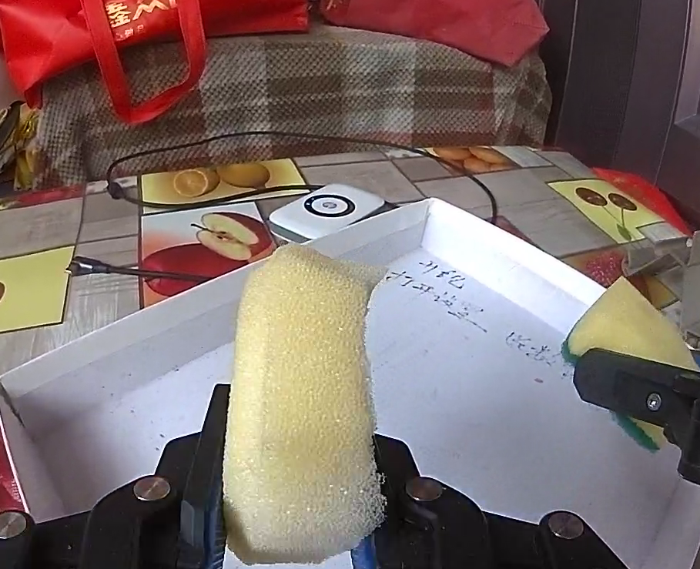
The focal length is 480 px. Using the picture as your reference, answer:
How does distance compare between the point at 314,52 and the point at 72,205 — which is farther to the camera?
the point at 314,52

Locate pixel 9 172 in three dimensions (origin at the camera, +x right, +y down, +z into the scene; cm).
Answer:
(-45.4, -15.7, 50.9)

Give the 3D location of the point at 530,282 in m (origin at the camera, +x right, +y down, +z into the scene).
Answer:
(0.121, -0.001, 0.302)

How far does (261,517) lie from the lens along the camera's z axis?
0.227ft

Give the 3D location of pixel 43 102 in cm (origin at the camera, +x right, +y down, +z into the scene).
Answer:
(-35.8, -22.3, 45.1)

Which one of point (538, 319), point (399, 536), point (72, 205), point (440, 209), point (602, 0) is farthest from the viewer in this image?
point (602, 0)

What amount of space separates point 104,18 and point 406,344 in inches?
18.01

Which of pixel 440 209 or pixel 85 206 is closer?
pixel 440 209

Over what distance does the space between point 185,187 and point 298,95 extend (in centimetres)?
22.5

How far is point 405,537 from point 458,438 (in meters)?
0.154

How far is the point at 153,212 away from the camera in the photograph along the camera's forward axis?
0.383m

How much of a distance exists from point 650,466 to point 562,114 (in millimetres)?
639

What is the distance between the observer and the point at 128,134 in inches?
20.28

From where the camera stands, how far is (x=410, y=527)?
0.074 m

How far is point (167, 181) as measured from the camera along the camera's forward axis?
426 mm

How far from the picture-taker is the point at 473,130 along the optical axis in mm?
631

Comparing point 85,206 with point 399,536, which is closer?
point 399,536

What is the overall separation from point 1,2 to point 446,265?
1.817ft

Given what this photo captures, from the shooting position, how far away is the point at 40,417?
0.180 meters

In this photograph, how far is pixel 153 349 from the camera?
0.218m

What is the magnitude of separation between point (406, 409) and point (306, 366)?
15.2cm

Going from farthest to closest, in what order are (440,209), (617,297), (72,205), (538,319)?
(72,205) > (440,209) > (538,319) > (617,297)

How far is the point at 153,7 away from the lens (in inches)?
16.56
